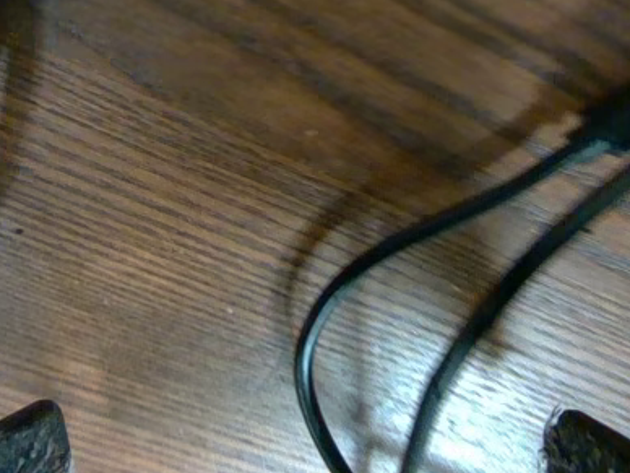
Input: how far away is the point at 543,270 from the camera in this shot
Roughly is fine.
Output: around 0.10 meters
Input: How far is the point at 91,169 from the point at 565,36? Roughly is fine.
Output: around 0.08 meters
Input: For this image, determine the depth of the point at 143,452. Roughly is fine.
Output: around 0.11 meters
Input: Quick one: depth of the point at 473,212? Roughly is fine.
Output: around 0.10 meters
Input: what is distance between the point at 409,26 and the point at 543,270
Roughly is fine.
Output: around 0.05 meters
